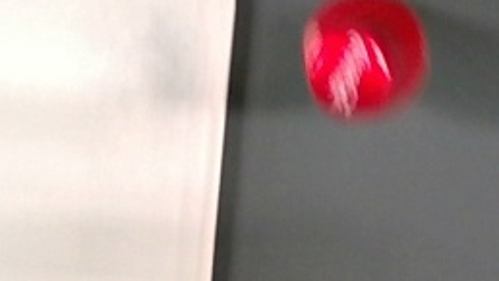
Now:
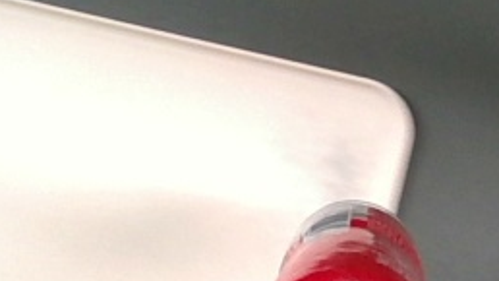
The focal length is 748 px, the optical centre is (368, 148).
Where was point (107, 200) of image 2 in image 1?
out of view
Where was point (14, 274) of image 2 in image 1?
out of view
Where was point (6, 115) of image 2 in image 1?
out of view
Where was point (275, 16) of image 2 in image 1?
out of view
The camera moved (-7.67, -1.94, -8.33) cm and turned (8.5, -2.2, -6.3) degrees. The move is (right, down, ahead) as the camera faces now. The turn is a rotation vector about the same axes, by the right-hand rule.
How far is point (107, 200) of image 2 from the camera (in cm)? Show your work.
Match in image 1: out of view, so can't triangulate
Depth: about 52.0 cm
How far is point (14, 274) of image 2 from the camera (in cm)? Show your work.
Match in image 1: out of view, so can't triangulate
Depth: about 52.8 cm
